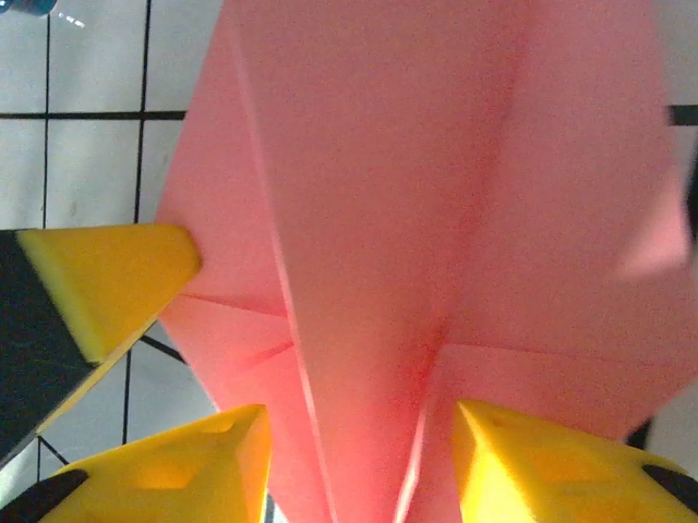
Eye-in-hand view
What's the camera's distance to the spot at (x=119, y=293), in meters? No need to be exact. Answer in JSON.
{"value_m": 0.11}
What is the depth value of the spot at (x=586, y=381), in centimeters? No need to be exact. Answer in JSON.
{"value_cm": 10}
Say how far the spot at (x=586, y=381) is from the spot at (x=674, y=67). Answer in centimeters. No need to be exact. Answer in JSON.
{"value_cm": 7}
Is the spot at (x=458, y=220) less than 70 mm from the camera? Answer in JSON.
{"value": false}
